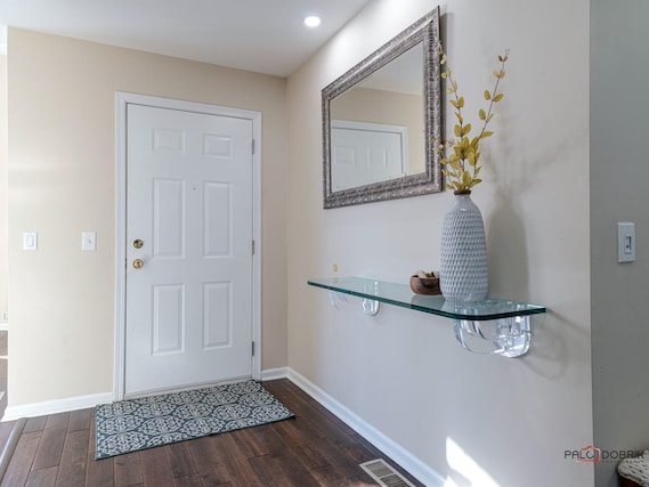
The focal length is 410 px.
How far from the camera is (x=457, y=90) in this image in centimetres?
171

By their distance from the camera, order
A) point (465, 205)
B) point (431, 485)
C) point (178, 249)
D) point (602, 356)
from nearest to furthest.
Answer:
point (602, 356) → point (465, 205) → point (431, 485) → point (178, 249)

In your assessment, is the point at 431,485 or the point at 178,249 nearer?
the point at 431,485

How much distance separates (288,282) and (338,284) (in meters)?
1.18

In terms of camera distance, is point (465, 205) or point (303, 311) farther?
point (303, 311)

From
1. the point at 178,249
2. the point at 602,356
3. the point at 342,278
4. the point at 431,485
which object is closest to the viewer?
the point at 602,356

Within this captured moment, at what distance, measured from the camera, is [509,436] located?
1.48 m

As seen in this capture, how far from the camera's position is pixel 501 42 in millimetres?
1522

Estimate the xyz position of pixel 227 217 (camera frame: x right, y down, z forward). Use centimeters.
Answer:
(-74, -20, 310)

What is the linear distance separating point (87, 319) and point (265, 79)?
2204 mm

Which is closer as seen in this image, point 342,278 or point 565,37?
point 565,37

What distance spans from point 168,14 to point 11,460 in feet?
8.32

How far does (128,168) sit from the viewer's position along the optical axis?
9.08 ft

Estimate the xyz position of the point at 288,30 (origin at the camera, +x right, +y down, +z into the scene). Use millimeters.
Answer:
(-230, -1334, 2544)

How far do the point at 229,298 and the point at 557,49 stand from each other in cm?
252

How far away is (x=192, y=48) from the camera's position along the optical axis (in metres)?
2.77

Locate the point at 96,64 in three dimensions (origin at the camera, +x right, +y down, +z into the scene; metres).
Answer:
(-1.53, -1.20, 2.68)

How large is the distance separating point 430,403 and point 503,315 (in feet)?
2.42

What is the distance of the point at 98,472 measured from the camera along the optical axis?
190 centimetres

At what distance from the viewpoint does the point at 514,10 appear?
1.47 meters

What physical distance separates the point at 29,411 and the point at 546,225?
302 centimetres

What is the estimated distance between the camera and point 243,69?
3.13 m

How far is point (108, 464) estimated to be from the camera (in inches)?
77.6
